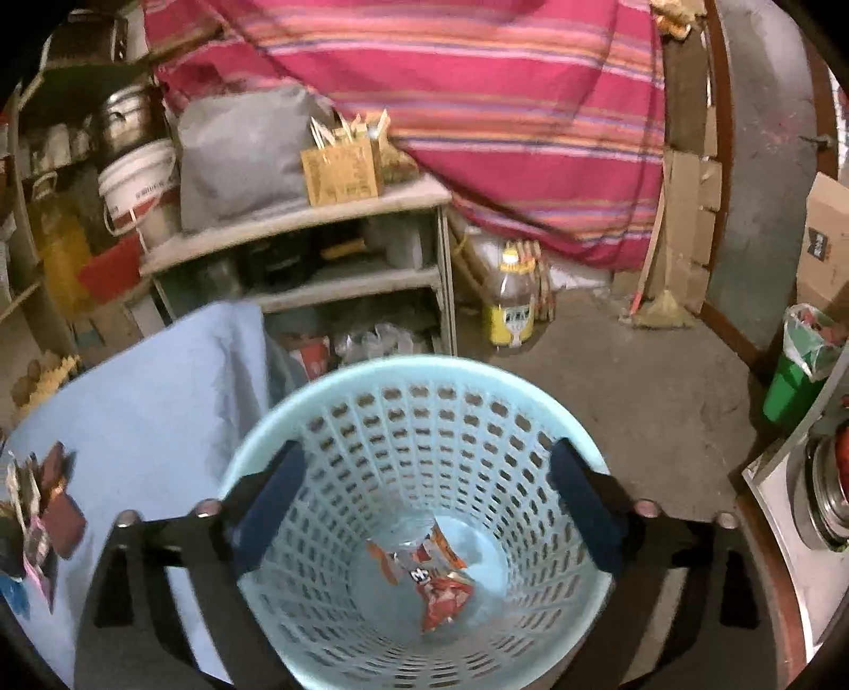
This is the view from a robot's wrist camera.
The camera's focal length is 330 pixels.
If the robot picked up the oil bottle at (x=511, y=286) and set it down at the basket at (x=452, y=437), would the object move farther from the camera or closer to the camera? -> Closer
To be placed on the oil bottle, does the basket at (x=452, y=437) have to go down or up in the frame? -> Up
